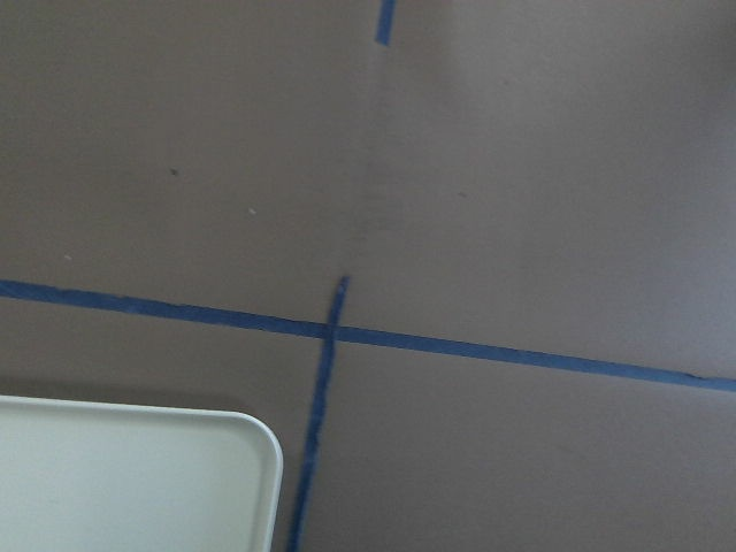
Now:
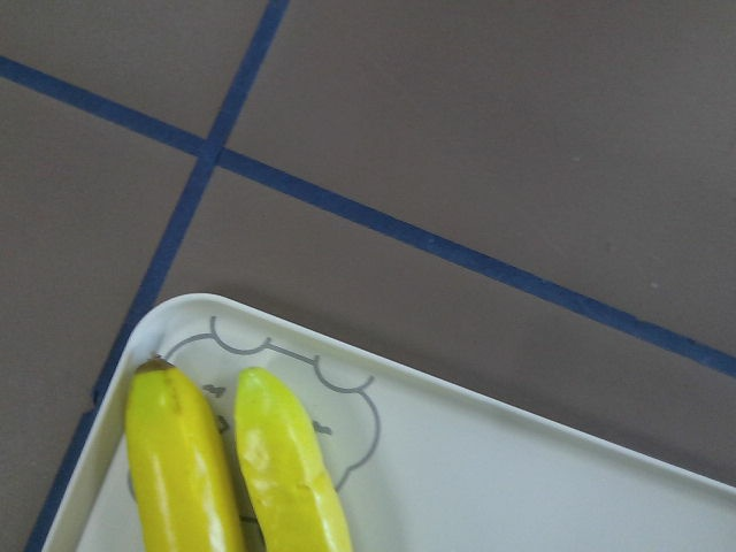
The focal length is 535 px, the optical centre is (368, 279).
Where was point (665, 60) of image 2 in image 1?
[31, 65]
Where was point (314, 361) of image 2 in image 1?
out of view
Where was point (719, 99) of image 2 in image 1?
[89, 90]
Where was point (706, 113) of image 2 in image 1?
[79, 104]
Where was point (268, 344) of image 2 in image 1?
out of view
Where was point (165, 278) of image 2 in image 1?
out of view
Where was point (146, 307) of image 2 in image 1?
out of view
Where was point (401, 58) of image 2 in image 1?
out of view
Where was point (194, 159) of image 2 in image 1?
out of view
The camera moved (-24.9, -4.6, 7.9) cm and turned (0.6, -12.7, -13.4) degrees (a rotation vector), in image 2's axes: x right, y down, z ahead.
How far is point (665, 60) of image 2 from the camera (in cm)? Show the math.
Same point in image 1: (31, 65)
Lens distortion: small
Without the rotation = (31, 65) rotated by (-0.6, 12.7, 13.4) degrees = (229, 39)
Parallax in x = 229 - 665 = -436 px
Pixels from centre = 229 - 368 = -139 px
Depth = (focal length * move right - pixels from centre * move ahead) / parallax = (535 * (-24.9) - (-139) * 7.9) / (-436) = (-13321.5 - (-1098.1)) / (-436) = -12223.4 / (-436) = 28.0 cm
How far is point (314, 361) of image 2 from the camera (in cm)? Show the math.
Same point in image 1: out of view, so can't triangulate
Estimated depth ~ 26.4 cm
